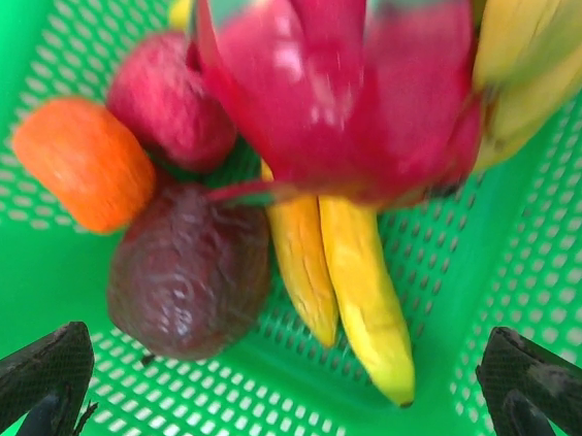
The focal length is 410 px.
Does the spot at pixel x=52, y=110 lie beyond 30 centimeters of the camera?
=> no
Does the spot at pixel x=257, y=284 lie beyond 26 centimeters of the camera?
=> no
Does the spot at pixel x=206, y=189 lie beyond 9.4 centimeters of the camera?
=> yes
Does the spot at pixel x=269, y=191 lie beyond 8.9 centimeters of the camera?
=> yes
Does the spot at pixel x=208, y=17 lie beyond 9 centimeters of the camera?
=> yes
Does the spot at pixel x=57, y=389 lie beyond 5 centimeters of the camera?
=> yes
